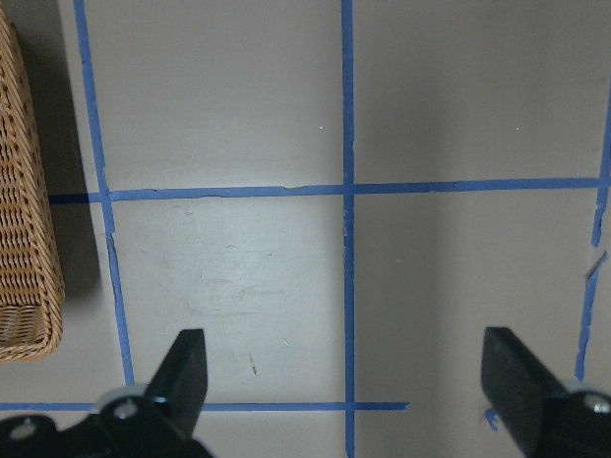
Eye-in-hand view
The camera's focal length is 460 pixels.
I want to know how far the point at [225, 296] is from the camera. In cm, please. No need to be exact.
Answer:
~46 centimetres
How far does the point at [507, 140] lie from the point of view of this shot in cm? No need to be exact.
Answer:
~43 centimetres
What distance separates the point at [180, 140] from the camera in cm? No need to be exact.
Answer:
~44 centimetres
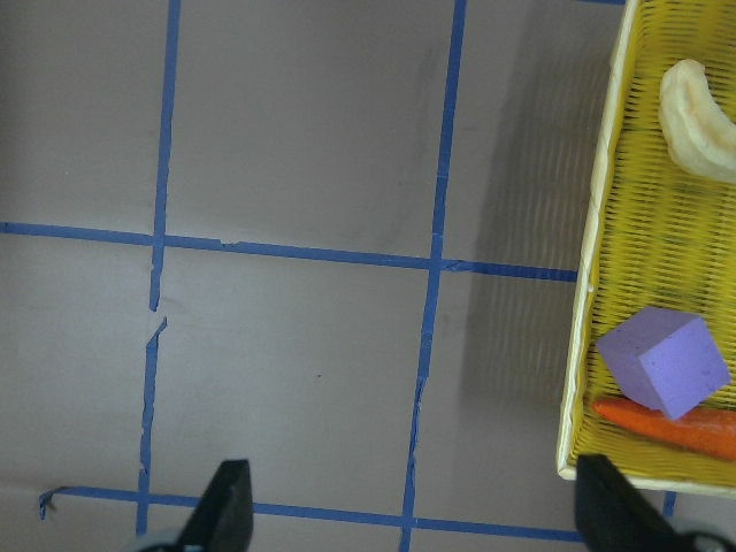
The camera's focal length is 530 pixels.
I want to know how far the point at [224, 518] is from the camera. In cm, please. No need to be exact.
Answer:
~12 centimetres
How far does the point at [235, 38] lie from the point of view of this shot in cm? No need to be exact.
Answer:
~46 centimetres
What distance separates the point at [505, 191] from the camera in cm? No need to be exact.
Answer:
~46 centimetres
